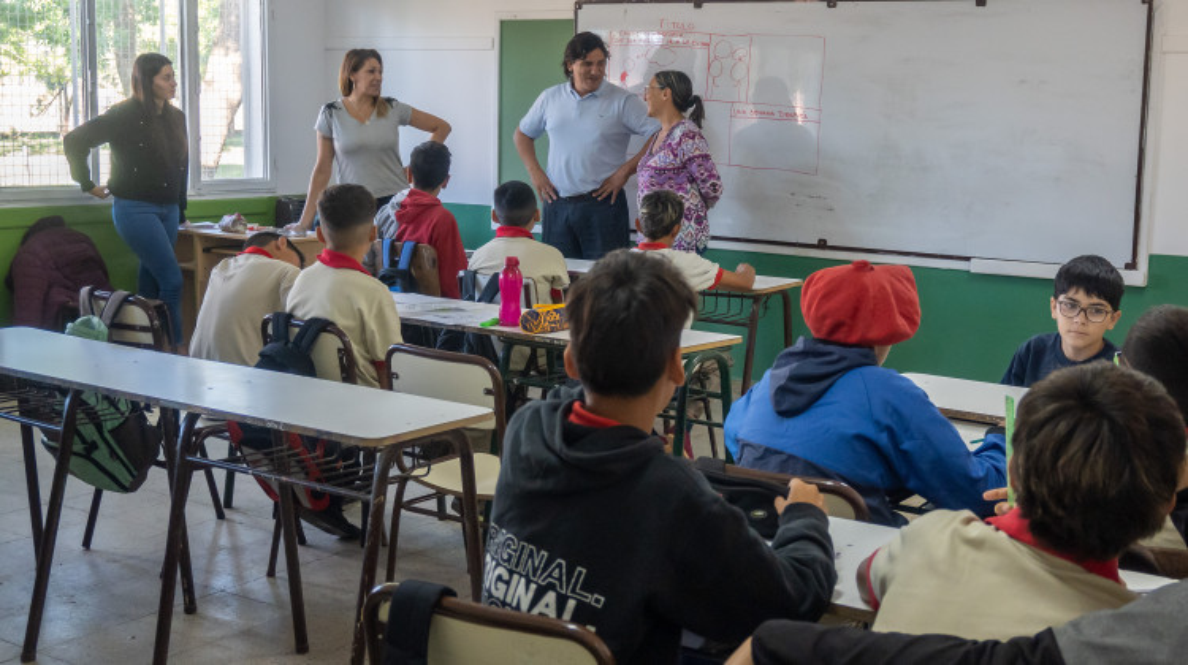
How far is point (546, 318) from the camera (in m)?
3.795
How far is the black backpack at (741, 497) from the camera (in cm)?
189.5
